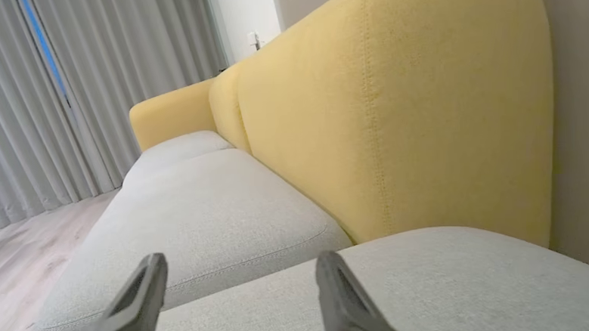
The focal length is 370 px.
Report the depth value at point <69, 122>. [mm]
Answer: 3235 mm
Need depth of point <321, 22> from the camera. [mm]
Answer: 663 mm
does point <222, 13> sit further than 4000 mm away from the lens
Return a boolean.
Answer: false
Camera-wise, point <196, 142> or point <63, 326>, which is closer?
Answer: point <63, 326>
